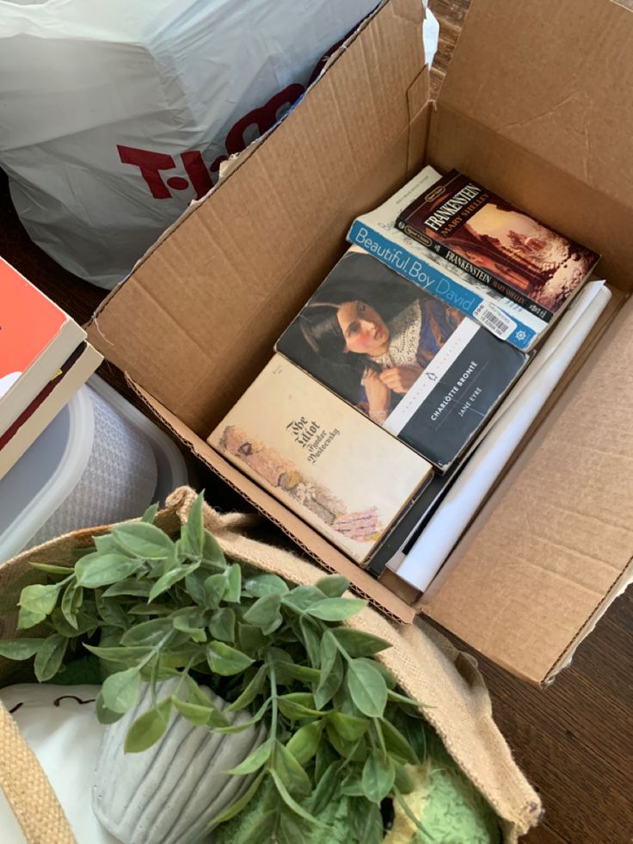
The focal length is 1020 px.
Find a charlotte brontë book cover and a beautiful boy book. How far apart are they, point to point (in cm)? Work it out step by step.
Charlotte brontë book cover: at (401, 356), depth: about 94.9 cm
Beautiful boy book: at (442, 269), depth: about 96.4 cm
Difference in the image plane: about 9.3 cm
Depth difference = 96.4 - 94.9 = 1.5 cm
Distance = sqrt(difference in the image plane^2 + depth difference^2) = sqrt(9.3^2 + 1.5^2) = 9.4 cm
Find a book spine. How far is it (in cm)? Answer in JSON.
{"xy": [442, 286], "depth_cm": 96.2}
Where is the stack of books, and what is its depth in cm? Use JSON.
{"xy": [414, 373], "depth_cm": 94.2}
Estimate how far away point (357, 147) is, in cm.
93.2
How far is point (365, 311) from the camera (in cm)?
96.2
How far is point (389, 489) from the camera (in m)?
0.92
